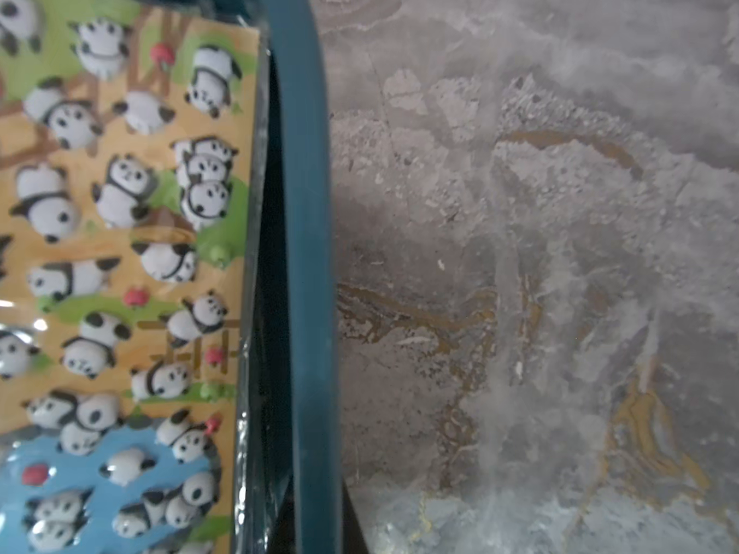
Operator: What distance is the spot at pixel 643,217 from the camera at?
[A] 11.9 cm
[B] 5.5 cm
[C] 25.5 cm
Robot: A
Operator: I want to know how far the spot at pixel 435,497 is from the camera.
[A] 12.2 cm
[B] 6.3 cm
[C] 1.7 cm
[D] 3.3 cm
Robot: A
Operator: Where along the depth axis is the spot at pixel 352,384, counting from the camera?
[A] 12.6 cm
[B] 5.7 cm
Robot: A
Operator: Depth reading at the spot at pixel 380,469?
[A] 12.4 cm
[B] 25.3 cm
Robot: A
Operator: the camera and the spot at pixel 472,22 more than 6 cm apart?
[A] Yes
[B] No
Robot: A
